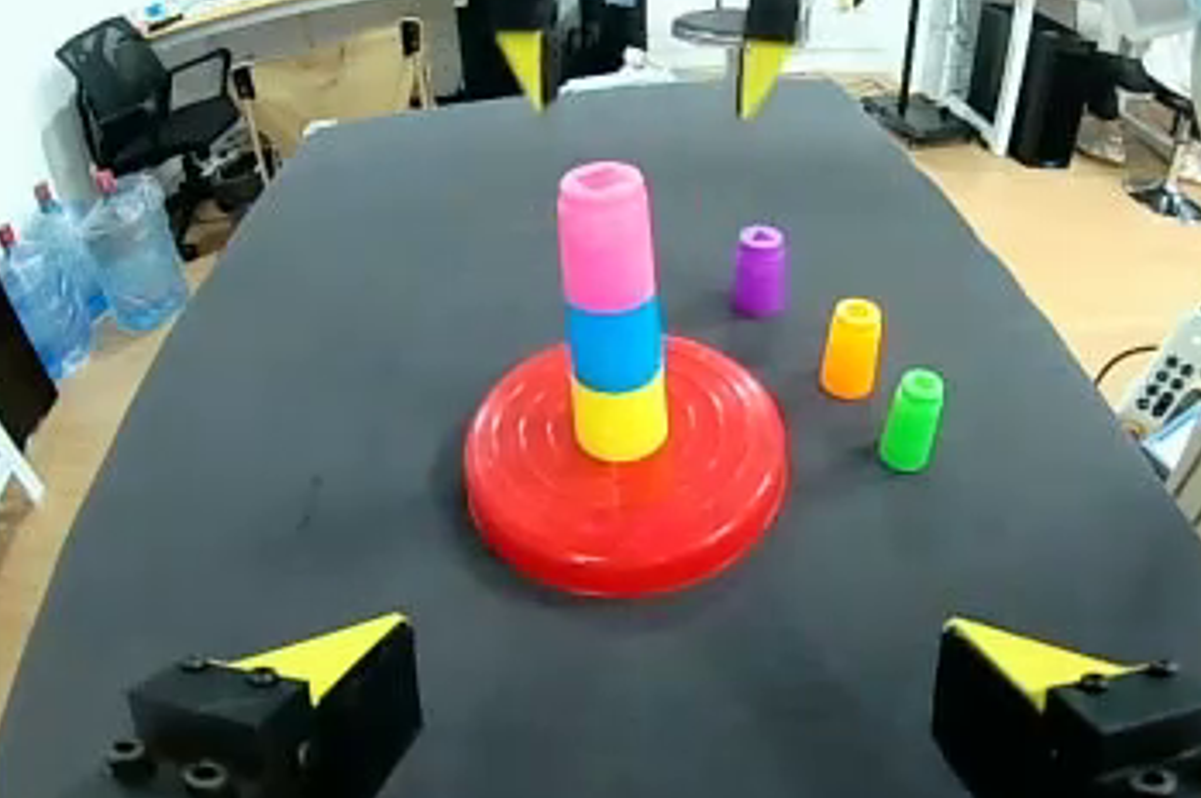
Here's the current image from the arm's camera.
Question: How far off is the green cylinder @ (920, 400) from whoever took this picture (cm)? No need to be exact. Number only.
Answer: 35

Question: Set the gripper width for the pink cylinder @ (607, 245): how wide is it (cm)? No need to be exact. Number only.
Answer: 4

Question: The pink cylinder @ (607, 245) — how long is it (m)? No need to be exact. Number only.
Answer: 0.06

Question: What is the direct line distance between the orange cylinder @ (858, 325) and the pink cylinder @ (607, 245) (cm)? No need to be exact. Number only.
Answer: 17

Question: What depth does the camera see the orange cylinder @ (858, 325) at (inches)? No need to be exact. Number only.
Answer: 16

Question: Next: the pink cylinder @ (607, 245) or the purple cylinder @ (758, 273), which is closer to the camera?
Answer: pink cylinder

